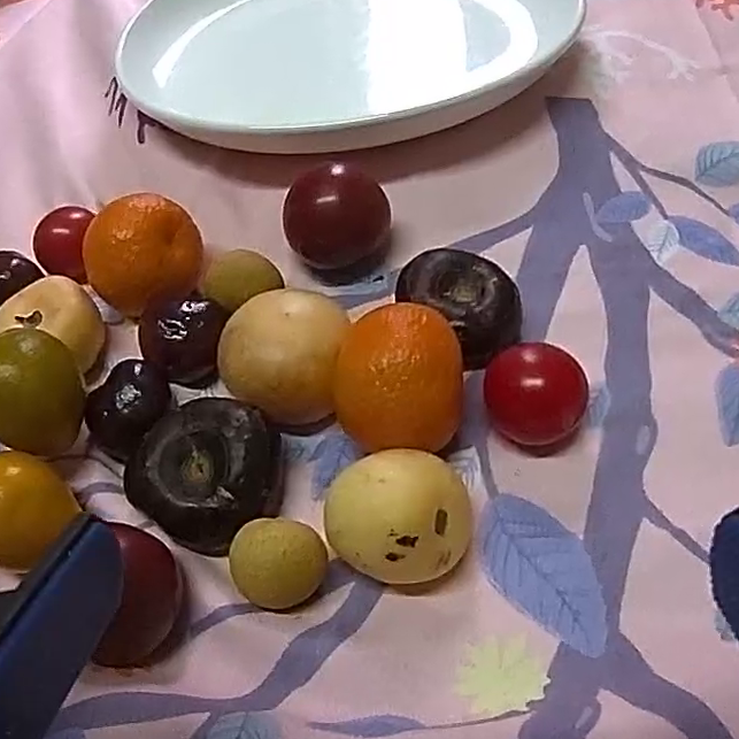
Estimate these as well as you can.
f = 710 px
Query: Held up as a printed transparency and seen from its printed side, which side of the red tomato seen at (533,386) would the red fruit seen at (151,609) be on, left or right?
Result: Left
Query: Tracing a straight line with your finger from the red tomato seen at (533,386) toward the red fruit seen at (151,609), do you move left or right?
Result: Left
